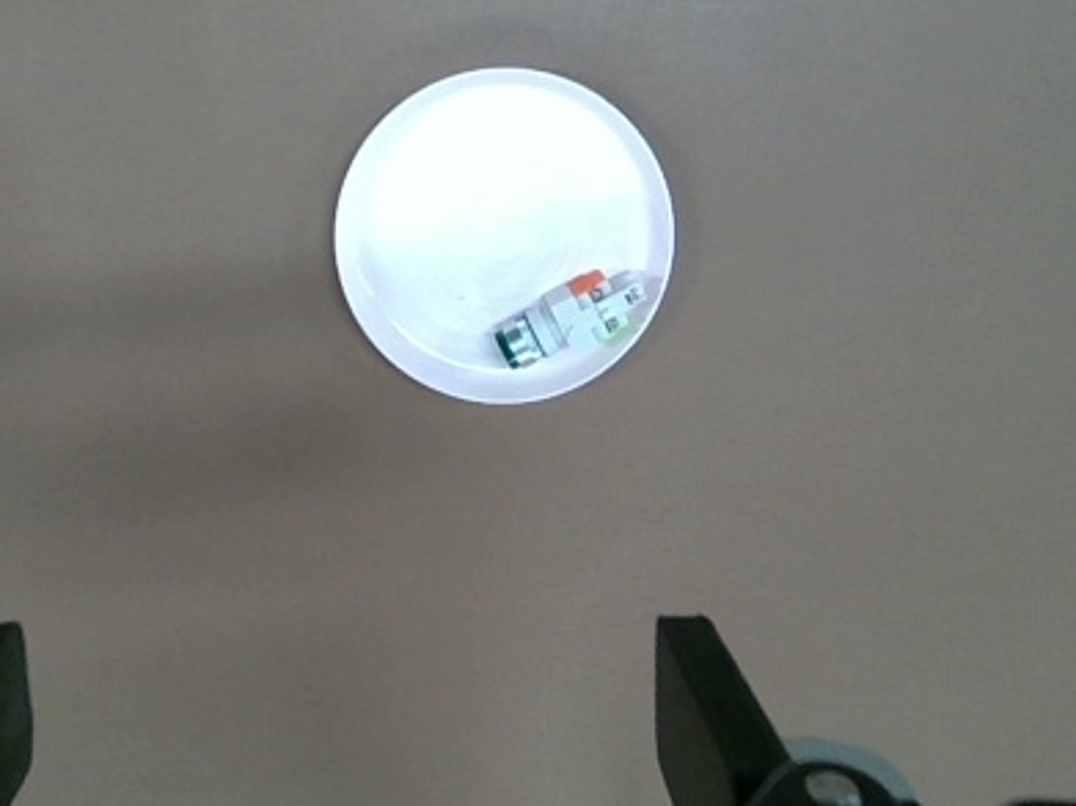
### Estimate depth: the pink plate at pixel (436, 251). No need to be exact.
58 centimetres

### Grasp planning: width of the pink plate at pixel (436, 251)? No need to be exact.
18 centimetres

